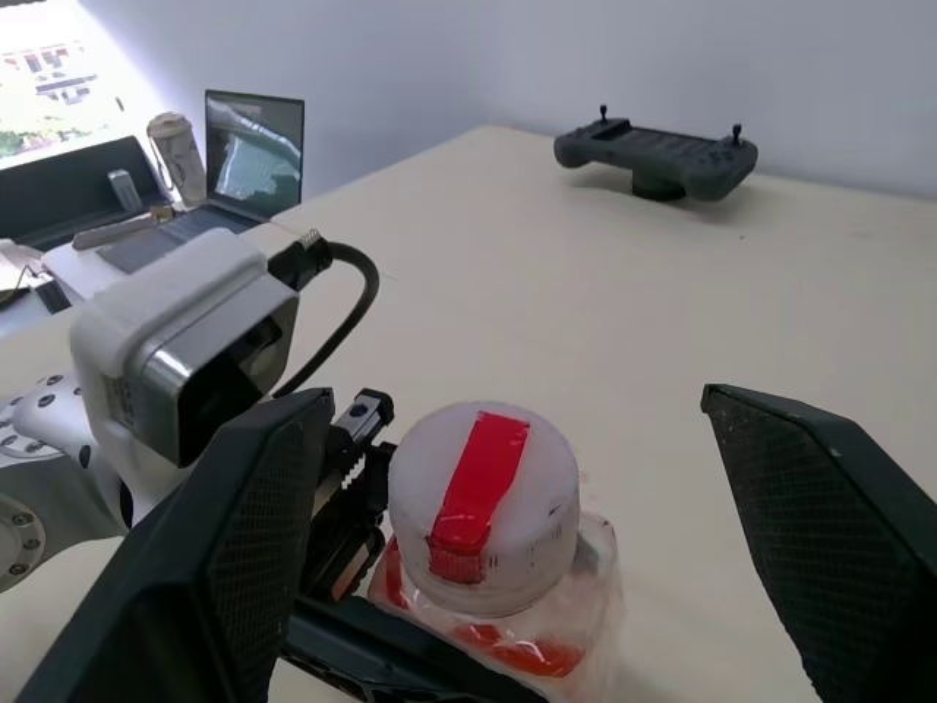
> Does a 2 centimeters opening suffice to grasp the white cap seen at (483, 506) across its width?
nope
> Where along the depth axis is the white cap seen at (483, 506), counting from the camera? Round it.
10 centimeters
